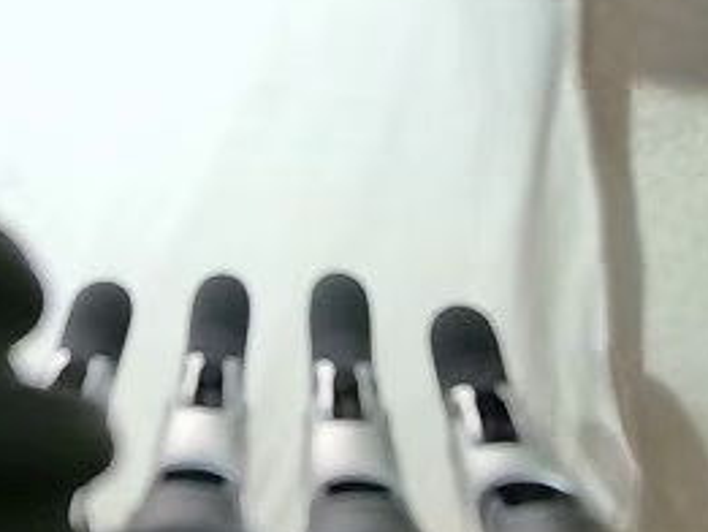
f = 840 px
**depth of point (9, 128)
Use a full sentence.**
The estimated depth of point (9, 128) from the camera is 463 millimetres.

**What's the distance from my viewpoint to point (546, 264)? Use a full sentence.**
From where the picture was taken, point (546, 264) is about 342 millimetres away.

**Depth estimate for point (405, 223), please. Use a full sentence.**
The distance from the camera to point (405, 223) is 345 millimetres.

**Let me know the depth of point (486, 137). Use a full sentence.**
The estimated depth of point (486, 137) from the camera is 338 millimetres.

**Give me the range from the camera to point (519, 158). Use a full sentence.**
Point (519, 158) is at a depth of 339 millimetres.

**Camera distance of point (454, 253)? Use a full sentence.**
Point (454, 253) sits 341 millimetres from the camera.

